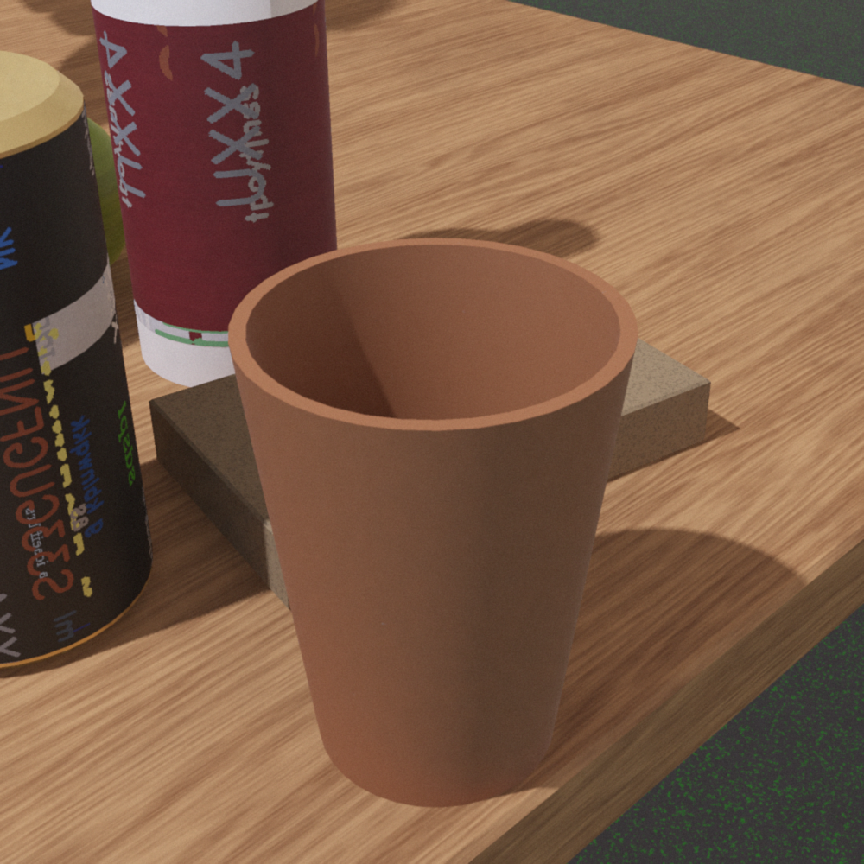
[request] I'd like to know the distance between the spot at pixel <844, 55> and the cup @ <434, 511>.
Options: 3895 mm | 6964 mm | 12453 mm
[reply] 3895 mm
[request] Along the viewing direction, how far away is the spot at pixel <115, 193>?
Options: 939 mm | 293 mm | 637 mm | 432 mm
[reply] 432 mm
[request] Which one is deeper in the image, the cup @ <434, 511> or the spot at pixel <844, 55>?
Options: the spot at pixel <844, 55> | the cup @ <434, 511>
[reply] the spot at pixel <844, 55>
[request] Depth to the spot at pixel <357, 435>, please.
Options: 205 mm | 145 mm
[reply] 205 mm
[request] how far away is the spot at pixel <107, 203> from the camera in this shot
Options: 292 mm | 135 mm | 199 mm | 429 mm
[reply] 429 mm
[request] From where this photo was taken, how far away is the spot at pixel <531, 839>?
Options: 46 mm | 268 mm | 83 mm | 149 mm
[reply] 268 mm
